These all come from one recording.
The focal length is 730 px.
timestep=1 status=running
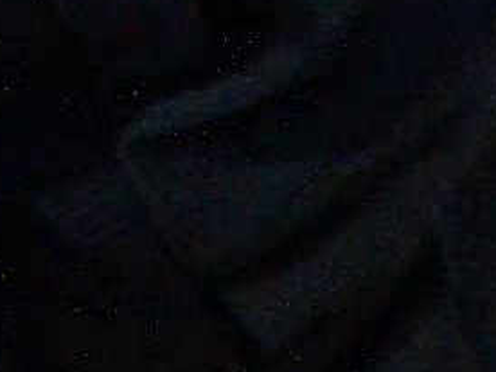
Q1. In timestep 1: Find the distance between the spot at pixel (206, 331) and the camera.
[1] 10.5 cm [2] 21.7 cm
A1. [1] 10.5 cm

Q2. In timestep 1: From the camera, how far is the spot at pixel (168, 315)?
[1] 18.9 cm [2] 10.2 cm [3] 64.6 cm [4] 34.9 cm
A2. [2] 10.2 cm

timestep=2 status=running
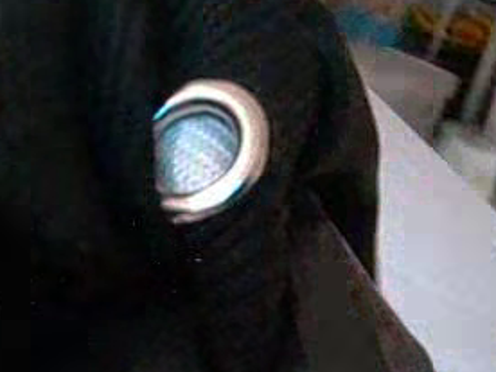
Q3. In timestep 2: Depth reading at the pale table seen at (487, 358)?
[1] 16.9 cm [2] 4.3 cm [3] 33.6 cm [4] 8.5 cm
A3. [3] 33.6 cm

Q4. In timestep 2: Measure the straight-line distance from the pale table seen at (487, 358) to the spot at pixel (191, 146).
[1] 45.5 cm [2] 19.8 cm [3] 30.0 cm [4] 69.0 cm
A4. [3] 30.0 cm

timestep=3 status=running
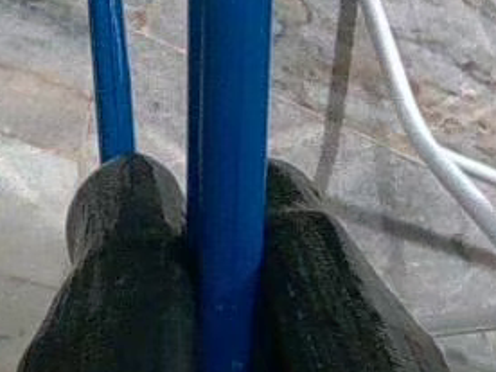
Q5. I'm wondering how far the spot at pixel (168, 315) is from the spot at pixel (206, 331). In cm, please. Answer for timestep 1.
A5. 0.6 cm

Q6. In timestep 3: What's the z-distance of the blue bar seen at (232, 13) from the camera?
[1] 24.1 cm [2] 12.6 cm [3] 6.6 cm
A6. [3] 6.6 cm

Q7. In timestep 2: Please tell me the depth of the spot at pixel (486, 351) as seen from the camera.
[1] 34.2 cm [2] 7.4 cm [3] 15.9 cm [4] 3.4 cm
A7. [1] 34.2 cm

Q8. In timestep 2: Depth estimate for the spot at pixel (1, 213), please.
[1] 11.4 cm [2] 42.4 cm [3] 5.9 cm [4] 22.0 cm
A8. [3] 5.9 cm

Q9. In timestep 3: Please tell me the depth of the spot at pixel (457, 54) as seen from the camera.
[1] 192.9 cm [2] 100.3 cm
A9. [2] 100.3 cm

